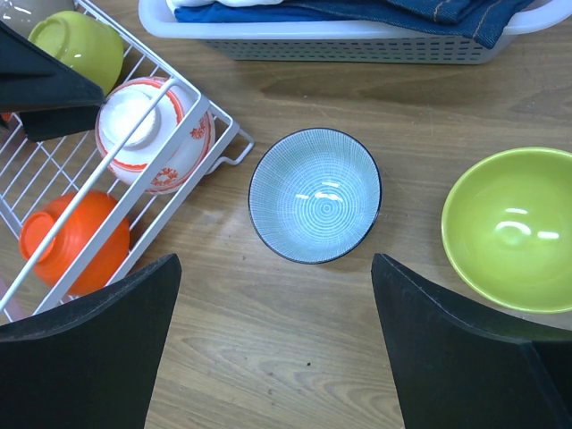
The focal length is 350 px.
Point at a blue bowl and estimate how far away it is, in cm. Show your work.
Pixel: (315, 196)
Opposite edges: (315, 129), (315, 263)
Size in the image = 263 - 129 = 134 px
True size ≈ 11.2 cm
Depth = focal length × true size / size in the image = 350 × 11.2 / 134 = 29.3 cm
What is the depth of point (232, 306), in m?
0.36
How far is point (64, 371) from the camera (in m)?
0.07
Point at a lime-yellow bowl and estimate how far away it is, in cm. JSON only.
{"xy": [507, 212], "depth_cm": 26.7}
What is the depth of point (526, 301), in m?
0.23
